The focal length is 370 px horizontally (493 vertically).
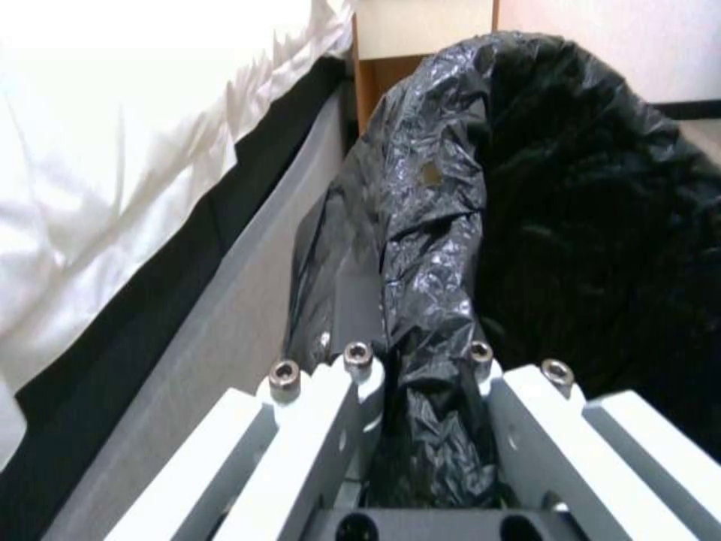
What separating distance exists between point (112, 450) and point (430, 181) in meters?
0.399

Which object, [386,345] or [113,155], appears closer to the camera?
[386,345]

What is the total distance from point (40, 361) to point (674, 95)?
1692mm

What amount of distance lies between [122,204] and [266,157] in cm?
40.9

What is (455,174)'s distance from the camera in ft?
0.381

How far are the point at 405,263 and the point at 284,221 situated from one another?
62.8 cm

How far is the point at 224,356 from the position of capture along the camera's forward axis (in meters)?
0.534

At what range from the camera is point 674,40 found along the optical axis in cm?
116.2

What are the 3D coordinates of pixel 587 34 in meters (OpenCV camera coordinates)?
(0.753, -0.582, 1.200)

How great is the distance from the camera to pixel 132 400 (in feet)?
1.310

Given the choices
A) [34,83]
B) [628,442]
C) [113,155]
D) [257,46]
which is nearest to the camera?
[628,442]

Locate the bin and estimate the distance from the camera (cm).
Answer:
(586, 225), 19.5 cm

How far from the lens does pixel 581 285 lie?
21.0 cm

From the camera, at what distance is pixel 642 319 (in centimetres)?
21.0

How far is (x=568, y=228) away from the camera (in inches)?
7.79

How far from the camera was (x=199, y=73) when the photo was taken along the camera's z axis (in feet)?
1.288

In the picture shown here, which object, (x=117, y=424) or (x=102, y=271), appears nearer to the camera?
(x=102, y=271)

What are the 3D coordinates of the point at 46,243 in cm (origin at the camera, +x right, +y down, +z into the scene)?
(-22.5, -1.4, 26.3)
